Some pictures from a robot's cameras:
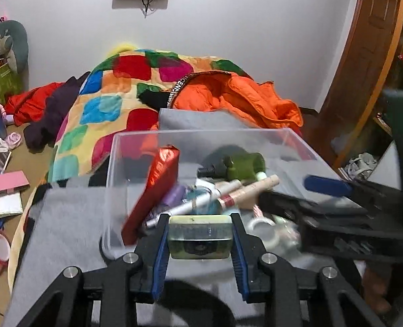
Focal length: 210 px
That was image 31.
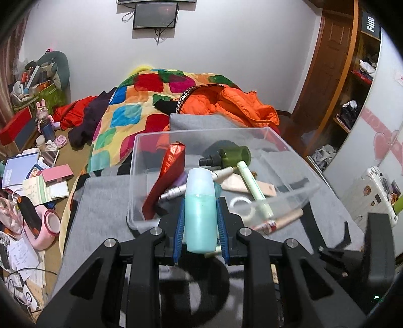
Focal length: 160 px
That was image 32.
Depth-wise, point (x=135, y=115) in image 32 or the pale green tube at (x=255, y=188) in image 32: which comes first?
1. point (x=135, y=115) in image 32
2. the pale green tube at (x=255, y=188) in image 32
2. the pale green tube at (x=255, y=188) in image 32
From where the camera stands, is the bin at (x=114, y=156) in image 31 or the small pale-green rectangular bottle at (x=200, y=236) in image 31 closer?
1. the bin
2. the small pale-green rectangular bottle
2. the small pale-green rectangular bottle
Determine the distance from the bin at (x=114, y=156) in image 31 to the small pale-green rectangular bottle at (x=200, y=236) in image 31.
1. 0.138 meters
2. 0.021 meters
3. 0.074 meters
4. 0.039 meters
1. 0.138 meters
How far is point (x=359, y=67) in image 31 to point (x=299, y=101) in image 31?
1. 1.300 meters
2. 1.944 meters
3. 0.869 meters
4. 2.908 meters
3. 0.869 meters
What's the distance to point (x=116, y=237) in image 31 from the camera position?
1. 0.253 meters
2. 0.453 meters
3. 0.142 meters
3. 0.142 meters
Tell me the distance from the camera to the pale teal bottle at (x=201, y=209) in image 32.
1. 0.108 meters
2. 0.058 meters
1. 0.108 meters
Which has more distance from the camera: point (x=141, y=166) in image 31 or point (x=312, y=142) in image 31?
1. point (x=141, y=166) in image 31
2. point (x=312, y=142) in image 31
2. point (x=312, y=142) in image 31
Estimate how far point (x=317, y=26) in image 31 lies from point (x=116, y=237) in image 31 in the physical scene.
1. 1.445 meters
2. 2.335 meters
2. 2.335 meters
